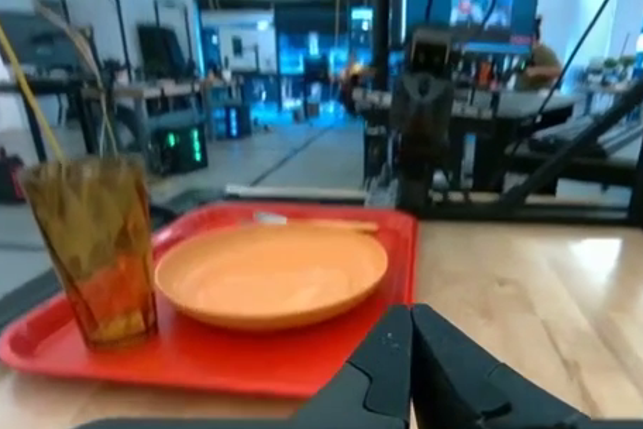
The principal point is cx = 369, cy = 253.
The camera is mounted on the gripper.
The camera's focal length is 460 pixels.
**Tell me the x, y and z of the cup as seen from the camera, in centimetres, with x forward, y left, z up.**
[35.7, 21.8, 0.3]

